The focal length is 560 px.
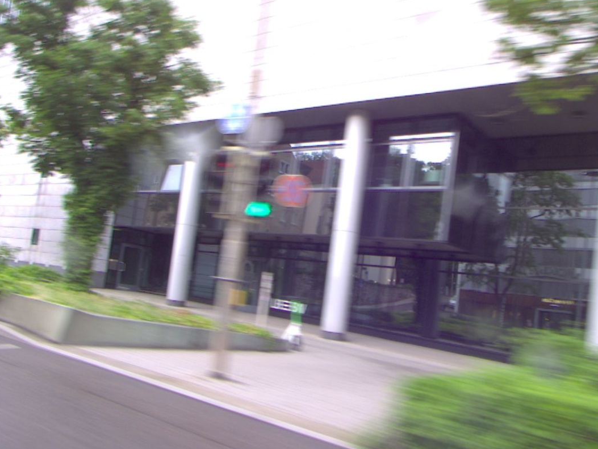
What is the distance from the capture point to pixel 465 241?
636 inches

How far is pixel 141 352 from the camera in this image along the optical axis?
29.1 feet

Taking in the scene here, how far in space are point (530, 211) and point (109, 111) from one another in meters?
11.6

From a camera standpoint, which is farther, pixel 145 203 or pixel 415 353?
pixel 145 203

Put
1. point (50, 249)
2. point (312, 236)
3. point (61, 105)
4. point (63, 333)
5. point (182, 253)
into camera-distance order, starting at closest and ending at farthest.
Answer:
point (63, 333), point (61, 105), point (312, 236), point (182, 253), point (50, 249)

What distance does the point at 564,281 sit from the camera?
1500cm

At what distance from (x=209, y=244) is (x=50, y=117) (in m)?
11.9

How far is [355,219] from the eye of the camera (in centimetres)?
1647

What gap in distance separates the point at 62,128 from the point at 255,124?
10.3m

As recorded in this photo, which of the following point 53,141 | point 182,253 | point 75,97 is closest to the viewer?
point 75,97

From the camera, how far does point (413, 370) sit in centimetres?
1194

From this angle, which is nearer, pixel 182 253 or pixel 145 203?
pixel 182 253

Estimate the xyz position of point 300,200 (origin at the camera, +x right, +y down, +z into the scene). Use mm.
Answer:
(41, -302, 7727)

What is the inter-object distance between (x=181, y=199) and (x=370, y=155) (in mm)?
7811

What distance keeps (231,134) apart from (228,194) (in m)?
0.77

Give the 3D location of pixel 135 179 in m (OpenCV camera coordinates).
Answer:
(-4.21, -1.10, 15.39)

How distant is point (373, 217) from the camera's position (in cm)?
1700

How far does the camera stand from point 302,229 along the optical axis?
18626 millimetres

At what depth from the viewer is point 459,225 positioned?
15.9m

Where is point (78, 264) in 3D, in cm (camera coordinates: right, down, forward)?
(-534, 97, 1437)

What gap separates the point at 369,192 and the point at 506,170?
4.24 meters

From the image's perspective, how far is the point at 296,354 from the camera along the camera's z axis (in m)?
12.0
